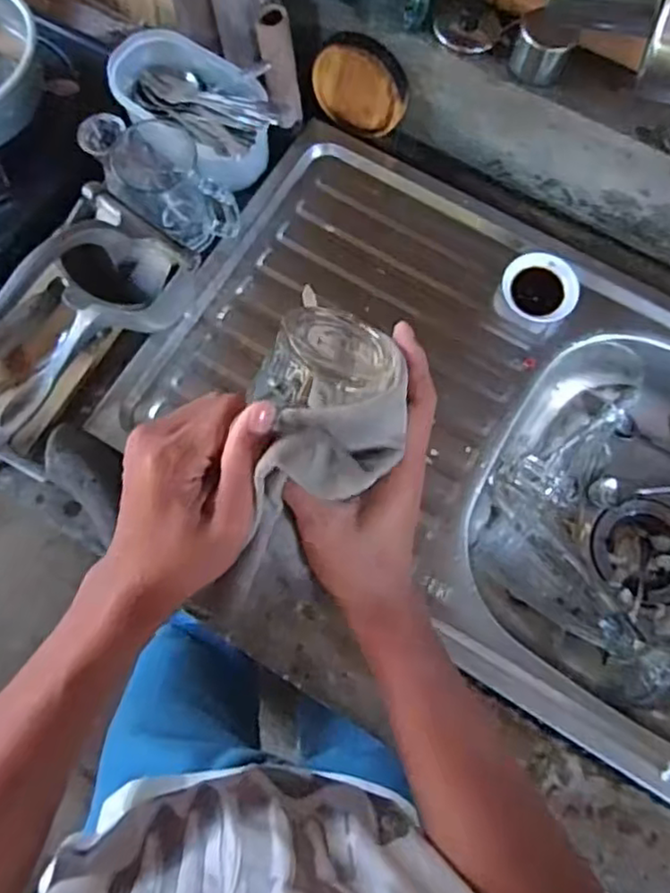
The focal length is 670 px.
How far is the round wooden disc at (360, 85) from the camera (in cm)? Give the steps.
Endpoints: (361, 33), (361, 137)
Real size ~ 10.4 cm
Apparent size = 137 - 33 = 104 px
Depth = focal length * real size / apparent size = 670 * 10.4 / 104 = 67.0 cm
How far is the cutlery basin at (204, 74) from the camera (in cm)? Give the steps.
Endpoints: (112, 51), (267, 169)
Real size ~ 19.6 cm
Apparent size = sqrt((267 - 112)**2 + (169 - 51)**2) = 195 px
Depth = focal length * real size / apparent size = 670 * 19.6 / 195 = 67.3 cm
